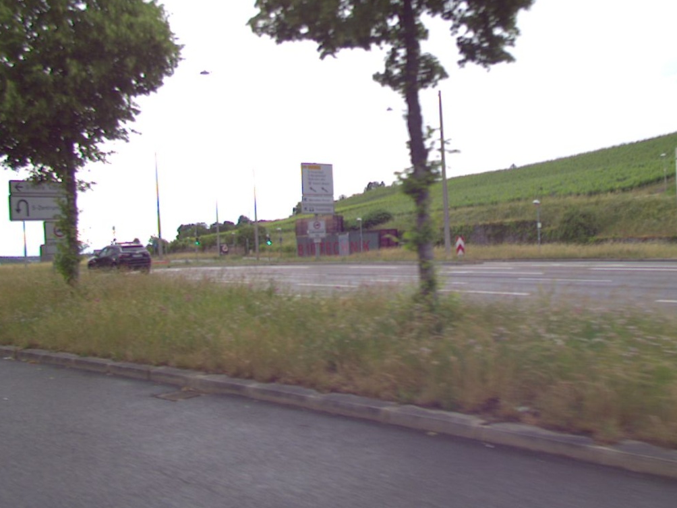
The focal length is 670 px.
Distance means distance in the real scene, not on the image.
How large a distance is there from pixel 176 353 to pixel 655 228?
5017cm

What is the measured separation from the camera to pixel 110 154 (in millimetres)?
17860

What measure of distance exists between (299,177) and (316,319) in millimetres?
29345

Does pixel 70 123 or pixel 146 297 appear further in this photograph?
pixel 70 123

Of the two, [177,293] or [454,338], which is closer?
[454,338]

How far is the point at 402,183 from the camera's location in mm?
8590

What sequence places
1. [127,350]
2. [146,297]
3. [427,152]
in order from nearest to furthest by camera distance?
[427,152], [127,350], [146,297]

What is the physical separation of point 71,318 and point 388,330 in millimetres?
7043

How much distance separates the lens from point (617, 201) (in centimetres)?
6006

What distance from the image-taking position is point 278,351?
26.8 feet

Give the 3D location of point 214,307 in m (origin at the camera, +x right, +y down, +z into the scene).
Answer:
(-2.11, 0.89, 11.83)

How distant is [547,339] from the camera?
7083mm

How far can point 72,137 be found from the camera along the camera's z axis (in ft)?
50.0

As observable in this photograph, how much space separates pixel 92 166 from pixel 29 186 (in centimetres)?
391

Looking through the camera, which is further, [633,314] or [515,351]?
[633,314]

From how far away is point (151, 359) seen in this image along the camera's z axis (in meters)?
9.26

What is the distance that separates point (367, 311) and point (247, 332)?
2.31m

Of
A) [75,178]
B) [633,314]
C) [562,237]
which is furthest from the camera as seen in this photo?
[562,237]

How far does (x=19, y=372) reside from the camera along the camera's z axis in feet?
34.3

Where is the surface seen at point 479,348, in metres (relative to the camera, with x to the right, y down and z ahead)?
(1.53, 1.00, 7.18)

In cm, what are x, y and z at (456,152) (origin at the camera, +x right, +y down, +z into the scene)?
(151, -126, 851)

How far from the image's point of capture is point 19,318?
13489mm

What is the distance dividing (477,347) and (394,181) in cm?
300
